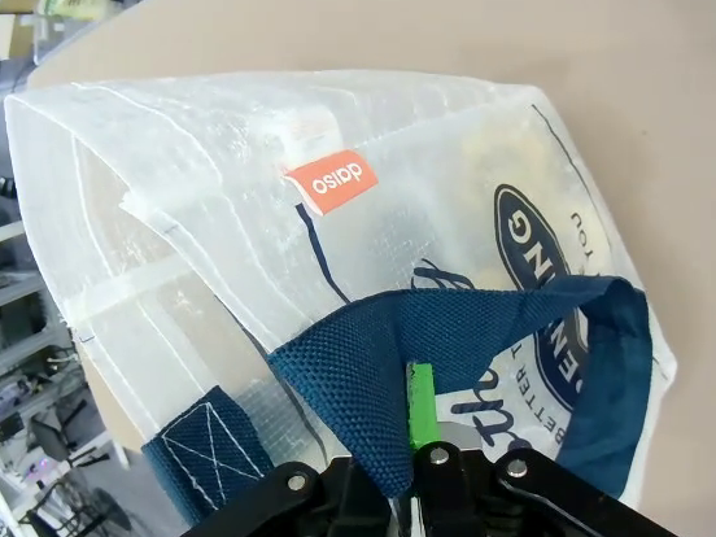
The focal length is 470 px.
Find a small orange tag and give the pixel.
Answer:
(332, 182)

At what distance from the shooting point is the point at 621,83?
0.944 feet

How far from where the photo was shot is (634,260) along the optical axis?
31.8 centimetres

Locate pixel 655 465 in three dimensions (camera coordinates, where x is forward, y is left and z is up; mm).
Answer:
(345, -274, -177)

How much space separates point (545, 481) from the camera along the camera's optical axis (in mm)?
90

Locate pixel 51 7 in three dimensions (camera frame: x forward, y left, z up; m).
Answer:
(1.224, 1.072, 0.934)

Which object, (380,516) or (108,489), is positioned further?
(108,489)

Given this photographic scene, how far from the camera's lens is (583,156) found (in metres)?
0.314

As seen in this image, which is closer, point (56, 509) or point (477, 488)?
point (477, 488)

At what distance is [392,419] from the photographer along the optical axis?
107 millimetres

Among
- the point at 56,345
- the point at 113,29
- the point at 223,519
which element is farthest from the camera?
the point at 56,345

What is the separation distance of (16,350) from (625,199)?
2.213 metres

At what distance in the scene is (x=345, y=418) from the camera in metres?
0.102

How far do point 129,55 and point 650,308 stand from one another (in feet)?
1.835

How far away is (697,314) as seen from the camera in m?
0.306

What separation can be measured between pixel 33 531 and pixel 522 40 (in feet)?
9.507

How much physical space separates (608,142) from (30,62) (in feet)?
7.622

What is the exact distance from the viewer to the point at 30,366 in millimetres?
1777
